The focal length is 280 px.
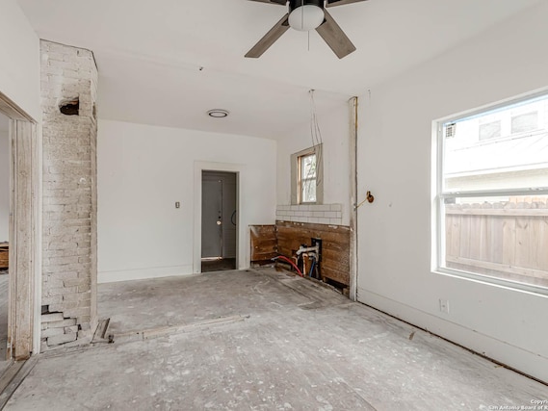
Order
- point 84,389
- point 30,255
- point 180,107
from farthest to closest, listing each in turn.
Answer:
point 180,107 → point 30,255 → point 84,389

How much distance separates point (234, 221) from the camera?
22.8 feet

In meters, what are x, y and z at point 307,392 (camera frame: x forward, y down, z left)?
(1.90, 1.25, -0.22)

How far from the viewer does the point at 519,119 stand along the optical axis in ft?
7.52

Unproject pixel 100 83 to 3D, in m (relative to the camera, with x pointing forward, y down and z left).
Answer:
(3.22, -1.43, 2.04)

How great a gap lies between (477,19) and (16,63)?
345 centimetres

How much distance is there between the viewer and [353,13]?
2134 mm

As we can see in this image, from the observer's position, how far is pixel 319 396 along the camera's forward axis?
186cm

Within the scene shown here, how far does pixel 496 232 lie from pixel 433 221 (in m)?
0.51

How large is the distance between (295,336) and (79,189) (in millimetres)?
2402

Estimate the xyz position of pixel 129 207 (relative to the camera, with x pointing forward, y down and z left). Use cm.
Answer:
(467, 3, 245)

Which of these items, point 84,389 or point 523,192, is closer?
point 84,389

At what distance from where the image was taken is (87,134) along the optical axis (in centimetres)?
248

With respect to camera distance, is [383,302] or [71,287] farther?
[383,302]

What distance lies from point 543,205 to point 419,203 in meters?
0.95

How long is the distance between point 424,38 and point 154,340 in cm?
361

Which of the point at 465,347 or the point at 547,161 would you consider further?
the point at 465,347

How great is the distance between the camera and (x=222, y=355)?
233cm

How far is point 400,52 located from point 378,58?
19cm

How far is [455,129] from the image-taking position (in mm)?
2751

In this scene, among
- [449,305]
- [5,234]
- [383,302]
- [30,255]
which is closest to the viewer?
[30,255]

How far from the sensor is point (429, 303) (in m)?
2.86

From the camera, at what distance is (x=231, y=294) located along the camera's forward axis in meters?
3.97
